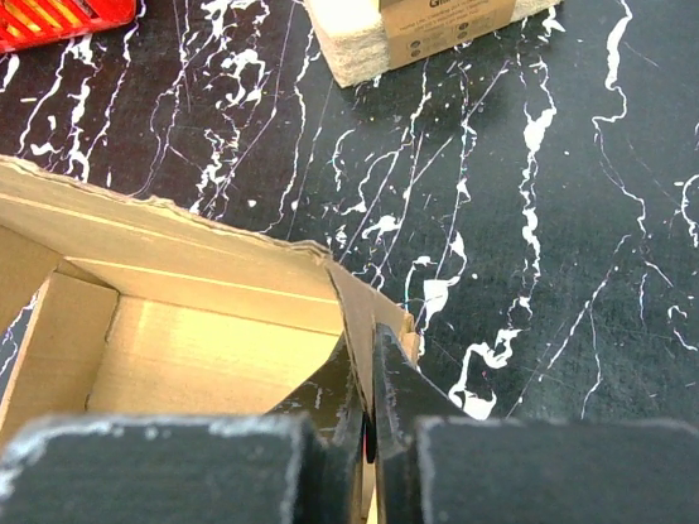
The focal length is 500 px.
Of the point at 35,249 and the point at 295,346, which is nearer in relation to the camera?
the point at 35,249

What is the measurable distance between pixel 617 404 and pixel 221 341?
20.9 cm

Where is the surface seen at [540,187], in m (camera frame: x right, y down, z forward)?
(0.104, -0.040, 0.263)

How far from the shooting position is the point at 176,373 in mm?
281

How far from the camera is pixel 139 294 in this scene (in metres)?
0.293

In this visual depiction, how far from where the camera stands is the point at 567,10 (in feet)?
0.949

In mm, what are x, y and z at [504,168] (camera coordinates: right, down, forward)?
(86, -52, 271)

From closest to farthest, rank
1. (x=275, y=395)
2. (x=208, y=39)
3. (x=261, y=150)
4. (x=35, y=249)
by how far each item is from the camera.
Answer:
(x=35, y=249), (x=275, y=395), (x=261, y=150), (x=208, y=39)

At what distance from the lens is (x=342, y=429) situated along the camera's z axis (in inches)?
2.89

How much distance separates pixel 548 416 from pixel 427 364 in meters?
0.063

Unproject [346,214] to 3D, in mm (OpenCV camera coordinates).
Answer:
(-1, -27, 284)

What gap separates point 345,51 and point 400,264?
0.398ft

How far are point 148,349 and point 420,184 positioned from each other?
18.2 cm

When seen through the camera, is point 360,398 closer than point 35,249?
Yes

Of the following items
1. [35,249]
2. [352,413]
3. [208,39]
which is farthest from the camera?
[208,39]

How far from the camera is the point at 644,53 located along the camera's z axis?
271 millimetres

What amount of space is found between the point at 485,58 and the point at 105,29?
0.870ft

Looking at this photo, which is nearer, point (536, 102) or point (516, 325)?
point (516, 325)

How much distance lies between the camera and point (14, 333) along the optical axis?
311 mm

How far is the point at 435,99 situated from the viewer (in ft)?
0.958

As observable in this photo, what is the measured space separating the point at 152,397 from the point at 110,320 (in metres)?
0.052

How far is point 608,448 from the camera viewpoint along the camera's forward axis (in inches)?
1.25

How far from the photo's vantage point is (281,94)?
12.45 inches
